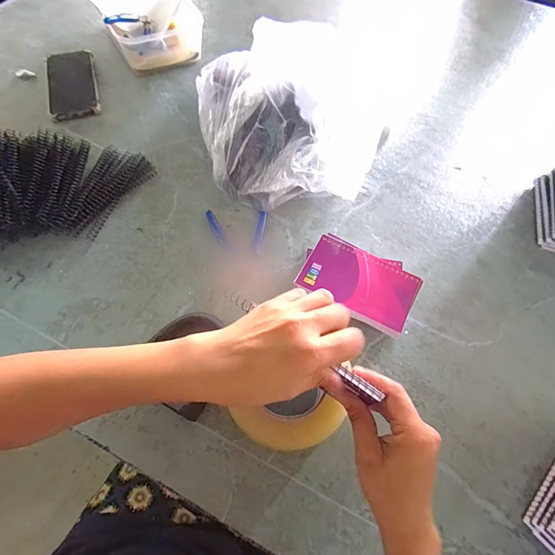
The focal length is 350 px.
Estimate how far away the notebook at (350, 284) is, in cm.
41.5
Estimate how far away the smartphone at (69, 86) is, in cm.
61.9
